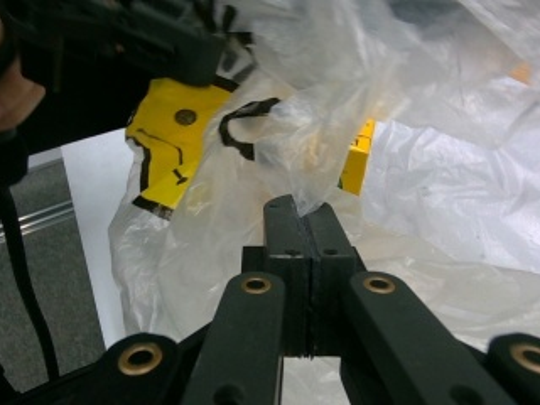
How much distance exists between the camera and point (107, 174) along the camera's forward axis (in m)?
0.337

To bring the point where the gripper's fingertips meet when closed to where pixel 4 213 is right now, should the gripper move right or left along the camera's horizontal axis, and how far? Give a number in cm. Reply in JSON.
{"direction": "left", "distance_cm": 20.5}

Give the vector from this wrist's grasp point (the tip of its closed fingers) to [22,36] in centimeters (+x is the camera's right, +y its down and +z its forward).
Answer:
(-9.9, -6.9, 2.2)

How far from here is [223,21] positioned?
16.8 cm

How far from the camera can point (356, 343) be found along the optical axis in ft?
0.235

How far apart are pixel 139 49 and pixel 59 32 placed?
29mm

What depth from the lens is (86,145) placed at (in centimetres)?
36.7

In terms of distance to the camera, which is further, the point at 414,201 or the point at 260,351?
the point at 414,201

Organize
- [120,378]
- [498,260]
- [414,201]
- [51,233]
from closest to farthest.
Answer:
[120,378]
[498,260]
[414,201]
[51,233]

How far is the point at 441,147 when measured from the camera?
31.8 cm

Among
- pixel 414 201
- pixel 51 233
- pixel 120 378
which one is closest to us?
pixel 120 378

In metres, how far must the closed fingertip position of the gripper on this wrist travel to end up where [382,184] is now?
0.209

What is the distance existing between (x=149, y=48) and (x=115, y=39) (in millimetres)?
13

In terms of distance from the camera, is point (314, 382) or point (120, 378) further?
point (314, 382)

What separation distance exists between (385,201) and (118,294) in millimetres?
211

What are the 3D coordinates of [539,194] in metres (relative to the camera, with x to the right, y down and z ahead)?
(0.214, -0.006, 0.294)

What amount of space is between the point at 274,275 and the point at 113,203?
0.273 meters

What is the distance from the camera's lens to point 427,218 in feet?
0.927

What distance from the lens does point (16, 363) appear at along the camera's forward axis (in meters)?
0.910

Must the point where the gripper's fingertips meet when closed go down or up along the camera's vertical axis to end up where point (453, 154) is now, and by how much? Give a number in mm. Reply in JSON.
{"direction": "up", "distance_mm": 47}

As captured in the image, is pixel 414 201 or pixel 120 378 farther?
pixel 414 201

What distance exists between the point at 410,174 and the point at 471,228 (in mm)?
62

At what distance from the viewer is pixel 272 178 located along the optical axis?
5.20 inches

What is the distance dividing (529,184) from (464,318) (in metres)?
0.146

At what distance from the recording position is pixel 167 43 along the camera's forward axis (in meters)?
0.150

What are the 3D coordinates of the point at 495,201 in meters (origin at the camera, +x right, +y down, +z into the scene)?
(0.178, -0.001, 0.292)

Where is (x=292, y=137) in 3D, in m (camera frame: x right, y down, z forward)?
(0.008, -0.022, 0.125)
